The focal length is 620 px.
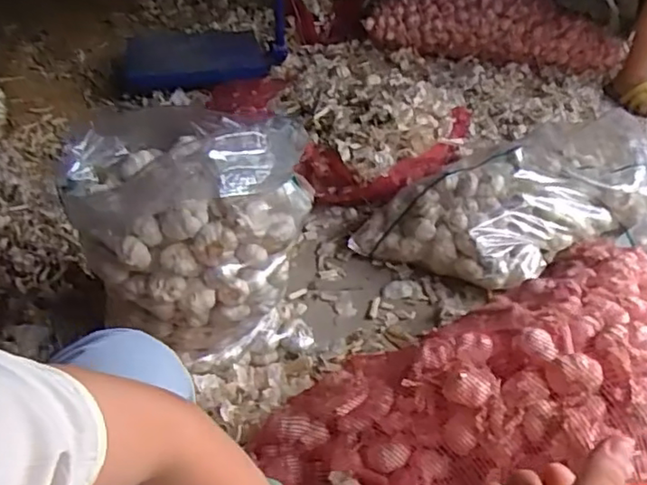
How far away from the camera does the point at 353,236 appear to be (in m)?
1.232

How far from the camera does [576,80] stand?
5.861 ft

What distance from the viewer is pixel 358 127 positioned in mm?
1358

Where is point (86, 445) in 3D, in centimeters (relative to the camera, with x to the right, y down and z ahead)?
(-12.3, 10.5, 32.4)

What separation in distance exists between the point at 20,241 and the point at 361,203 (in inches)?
26.49

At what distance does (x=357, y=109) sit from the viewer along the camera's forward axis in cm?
139.7

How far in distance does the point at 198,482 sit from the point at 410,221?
800mm

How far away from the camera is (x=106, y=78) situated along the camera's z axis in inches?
69.04

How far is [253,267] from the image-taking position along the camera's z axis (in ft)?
2.680

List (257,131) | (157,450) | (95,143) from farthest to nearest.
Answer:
1. (95,143)
2. (257,131)
3. (157,450)

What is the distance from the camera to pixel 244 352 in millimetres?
987

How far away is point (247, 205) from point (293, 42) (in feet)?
4.376

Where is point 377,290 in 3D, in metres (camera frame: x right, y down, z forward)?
(0.101, 0.089, 1.173)

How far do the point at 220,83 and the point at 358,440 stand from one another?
1.187m

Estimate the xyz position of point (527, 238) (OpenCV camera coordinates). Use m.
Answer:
(0.382, -0.008, 1.172)

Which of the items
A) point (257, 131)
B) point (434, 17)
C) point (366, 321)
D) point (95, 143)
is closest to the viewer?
point (257, 131)

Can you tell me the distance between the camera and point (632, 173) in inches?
49.72

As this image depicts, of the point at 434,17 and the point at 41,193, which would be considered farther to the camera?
the point at 434,17

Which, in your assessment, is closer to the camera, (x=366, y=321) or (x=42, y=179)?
(x=366, y=321)

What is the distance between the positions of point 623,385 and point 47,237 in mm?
1007

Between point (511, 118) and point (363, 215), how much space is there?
1.892 feet

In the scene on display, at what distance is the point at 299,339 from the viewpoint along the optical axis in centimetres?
102.5
